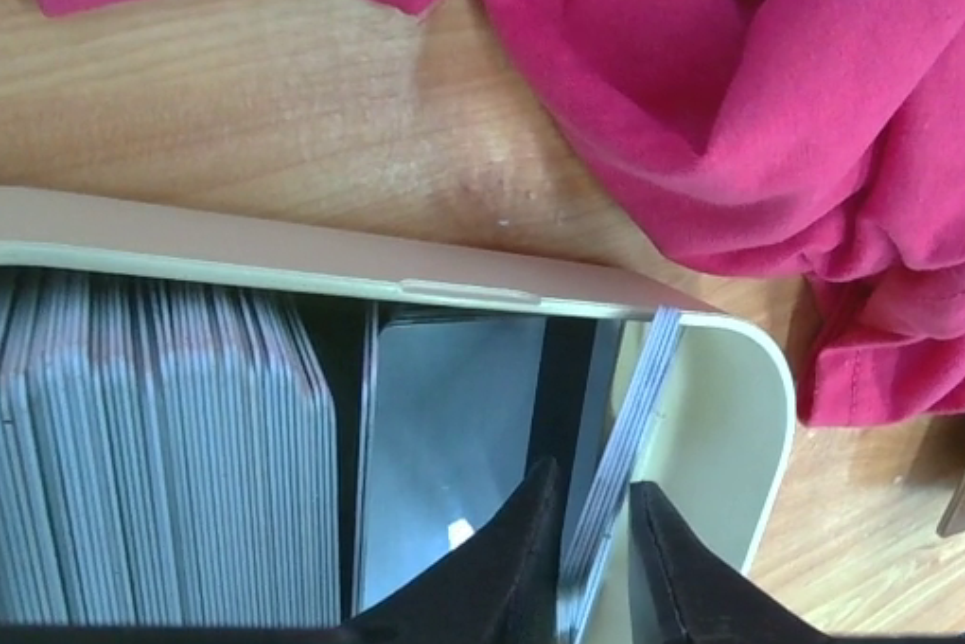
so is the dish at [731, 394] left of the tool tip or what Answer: No.
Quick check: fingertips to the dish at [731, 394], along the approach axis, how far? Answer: 1.7 inches.
